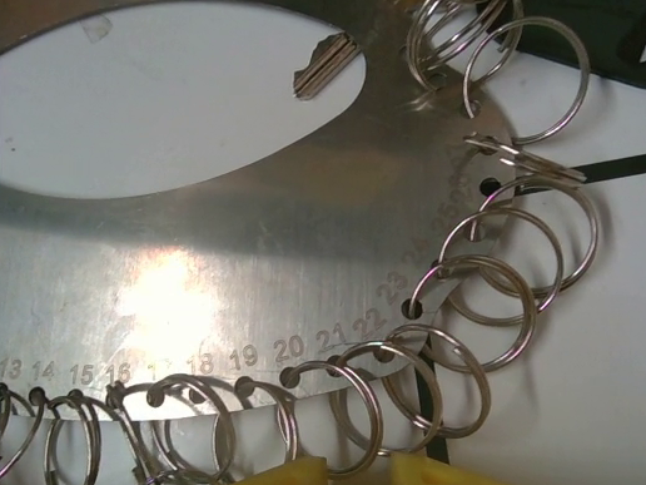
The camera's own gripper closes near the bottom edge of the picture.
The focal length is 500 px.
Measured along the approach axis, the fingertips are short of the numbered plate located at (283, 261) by 3.1 cm.
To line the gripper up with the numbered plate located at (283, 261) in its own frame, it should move 1.6 cm left and 3.2 cm up.
